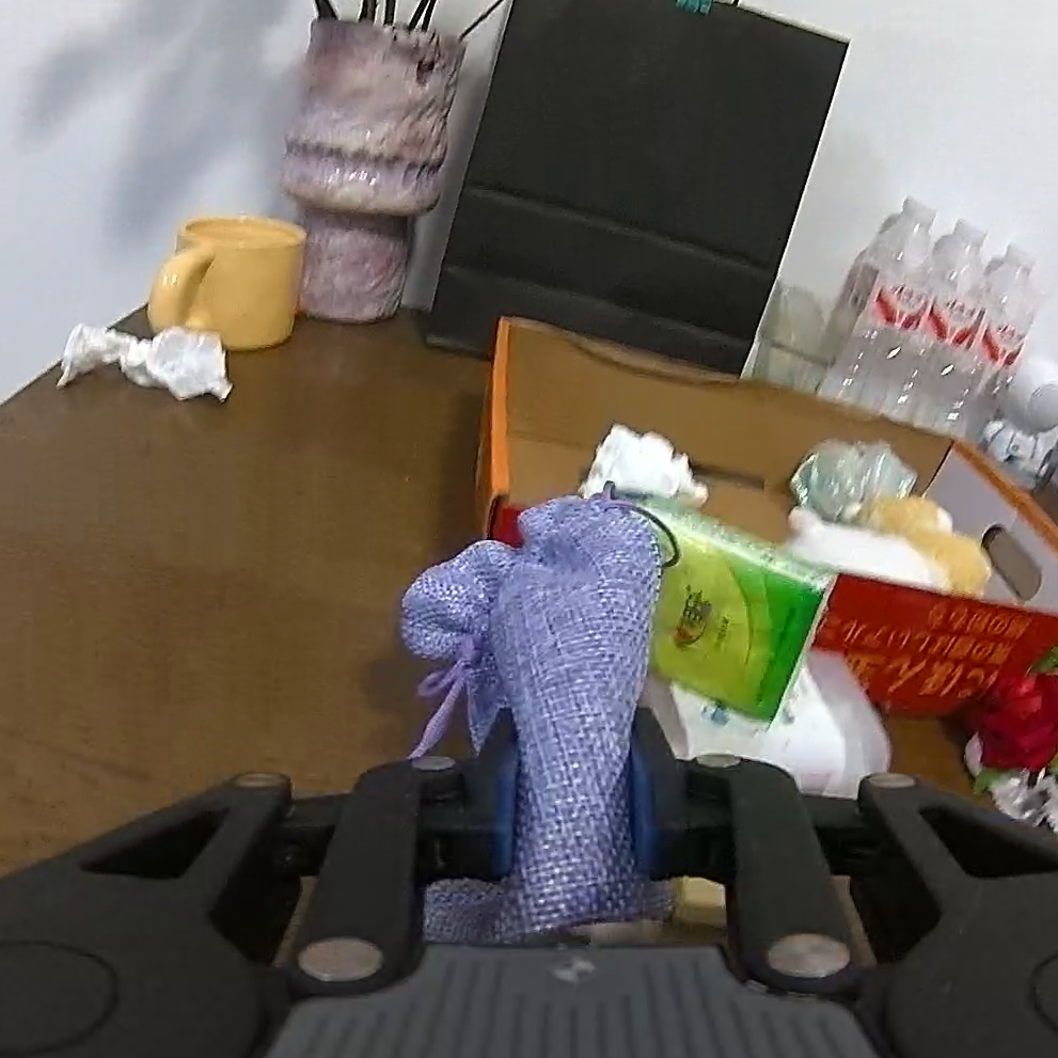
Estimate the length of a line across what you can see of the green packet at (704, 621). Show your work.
Real size ~ 5.1 cm
Endpoints: (678, 683), (744, 533)
Size in pixels = sqrt((744 - 678)**2 + (683 - 533)**2) = 164 px
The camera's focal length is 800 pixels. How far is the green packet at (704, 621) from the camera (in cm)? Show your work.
Distance = focal length * real size / size in pixels = 800 * 5.1 / 164 = 24.9 cm
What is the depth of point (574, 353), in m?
0.47
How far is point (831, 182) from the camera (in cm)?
66.5
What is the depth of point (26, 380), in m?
0.71
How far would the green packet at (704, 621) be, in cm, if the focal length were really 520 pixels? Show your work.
Distance = focal length * real size / size in pixels = 520 * 5.1 / 164 = 16.2 cm
